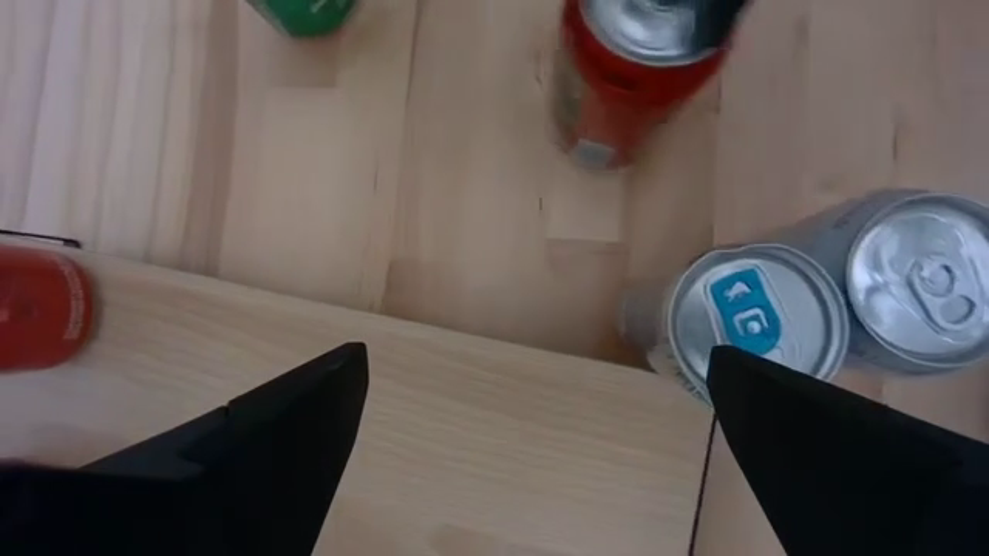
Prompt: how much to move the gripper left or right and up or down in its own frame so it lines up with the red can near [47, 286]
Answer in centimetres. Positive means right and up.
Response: -23.1, -2.9

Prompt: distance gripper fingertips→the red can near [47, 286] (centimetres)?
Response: 26.7

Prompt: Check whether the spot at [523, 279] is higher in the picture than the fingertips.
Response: yes

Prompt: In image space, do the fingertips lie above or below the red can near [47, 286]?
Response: below

